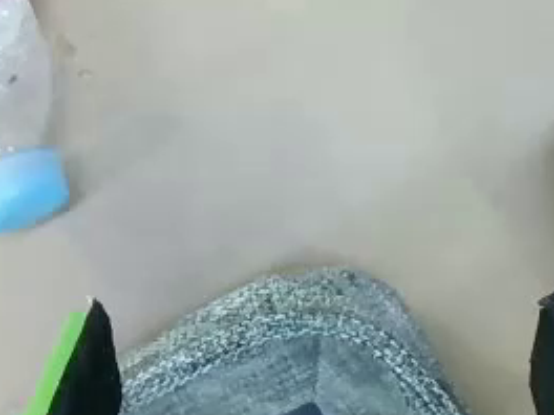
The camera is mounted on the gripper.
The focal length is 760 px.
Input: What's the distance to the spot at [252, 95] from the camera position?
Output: I'd estimate 24.7 cm.
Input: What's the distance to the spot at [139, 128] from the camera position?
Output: I'd estimate 25.3 cm.
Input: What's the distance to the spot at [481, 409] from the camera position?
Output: I'd estimate 23.4 cm.
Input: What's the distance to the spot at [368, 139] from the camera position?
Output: I'd estimate 24.0 cm.
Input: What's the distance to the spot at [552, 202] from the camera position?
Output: I'd estimate 23.0 cm.
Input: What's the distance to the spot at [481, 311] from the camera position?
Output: I'd estimate 23.4 cm.
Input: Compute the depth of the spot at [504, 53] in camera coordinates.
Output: It's about 23.3 cm away.
